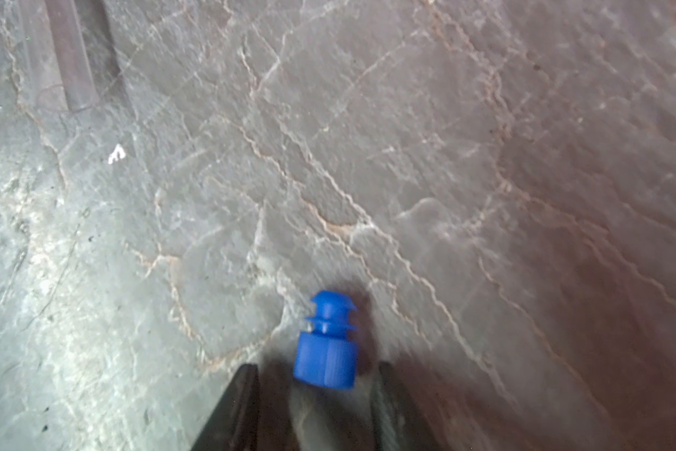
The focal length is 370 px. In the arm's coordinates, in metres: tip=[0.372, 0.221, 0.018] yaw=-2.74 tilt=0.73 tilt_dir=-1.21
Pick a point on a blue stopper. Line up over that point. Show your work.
Blue stopper: at (325, 347)
Spot straight below the gripper: (312, 386)
Error right in the image ≈ 0.002 m
Error up in the image ≈ 0.011 m
Image right, in the arm's axes = (cos(yaw), sin(yaw)) = (cos(-2.74), sin(-2.74)) = (-0.920, -0.391)
Image up, in the arm's axes = (-sin(yaw), cos(yaw)) = (0.391, -0.920)
Move = error right * image right + error up * image up = 0.002 * (-0.920, -0.391) + 0.011 * (0.391, -0.920) = (0.002, -0.011) m
Goal = tip + move = (0.372, 0.221) + (0.002, -0.011) = (0.374, 0.210) m
Length of the move = sqrt(0.002^2 + (-0.011)^2) = 0.011 m
Lined up before the move (within 0.02 m)? 0.011 < 0.02, so yes
